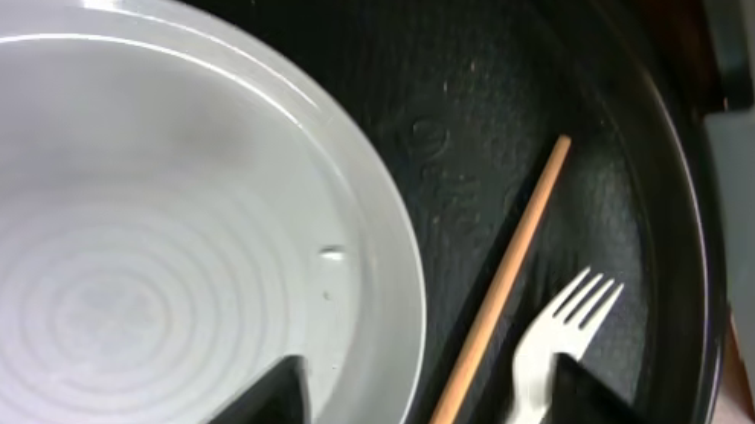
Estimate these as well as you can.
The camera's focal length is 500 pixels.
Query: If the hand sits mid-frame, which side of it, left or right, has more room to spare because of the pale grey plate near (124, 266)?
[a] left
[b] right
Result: [b]
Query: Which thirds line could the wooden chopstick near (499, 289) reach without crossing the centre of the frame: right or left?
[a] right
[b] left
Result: [a]
